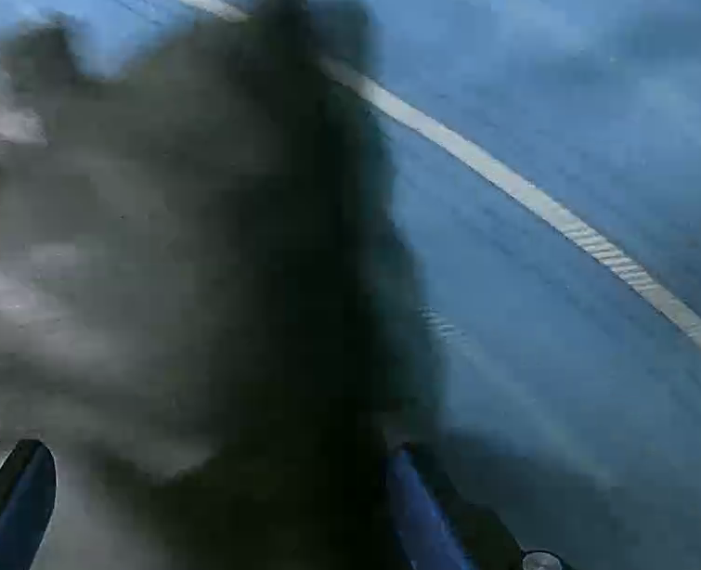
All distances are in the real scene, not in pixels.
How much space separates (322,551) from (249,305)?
0.05 meters

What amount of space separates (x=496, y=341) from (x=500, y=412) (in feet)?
0.04

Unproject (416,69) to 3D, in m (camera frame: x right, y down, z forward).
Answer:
(0.013, -0.037, 0.096)

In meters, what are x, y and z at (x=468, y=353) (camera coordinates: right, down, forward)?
(0.021, 0.012, 0.101)

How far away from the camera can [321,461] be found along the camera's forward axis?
0.11m

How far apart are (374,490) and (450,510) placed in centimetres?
3.2

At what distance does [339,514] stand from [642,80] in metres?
0.10

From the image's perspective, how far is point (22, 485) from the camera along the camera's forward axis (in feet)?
0.30

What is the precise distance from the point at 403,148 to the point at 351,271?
26mm

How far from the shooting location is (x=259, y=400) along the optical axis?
10.3cm

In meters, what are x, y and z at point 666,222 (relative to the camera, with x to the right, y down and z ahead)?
(0.049, -0.010, 0.078)

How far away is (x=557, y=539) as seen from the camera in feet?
0.32

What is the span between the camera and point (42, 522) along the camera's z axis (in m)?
0.10

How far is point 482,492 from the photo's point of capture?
104 millimetres

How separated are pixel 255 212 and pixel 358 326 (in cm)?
3.1

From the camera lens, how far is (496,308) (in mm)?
97

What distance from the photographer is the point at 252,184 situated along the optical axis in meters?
0.10

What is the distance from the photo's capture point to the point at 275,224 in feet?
0.33
